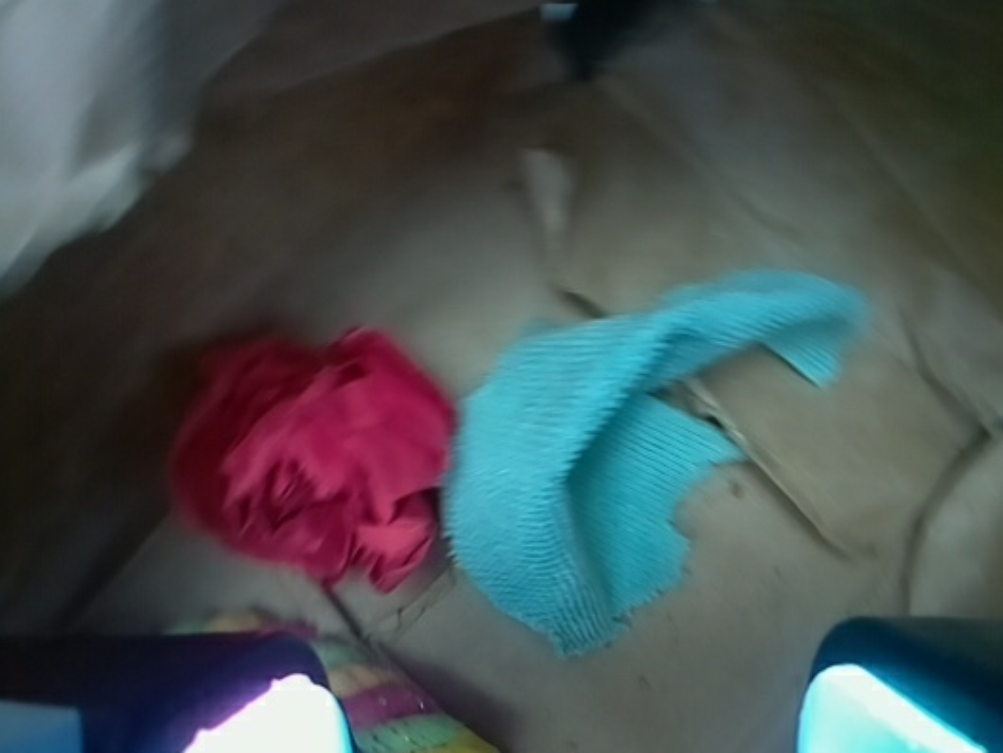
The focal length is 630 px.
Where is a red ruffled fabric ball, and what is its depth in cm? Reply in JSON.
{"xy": [319, 458], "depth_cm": 12.0}
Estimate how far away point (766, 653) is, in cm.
17.1
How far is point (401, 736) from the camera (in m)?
0.14
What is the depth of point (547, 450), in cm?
12.5
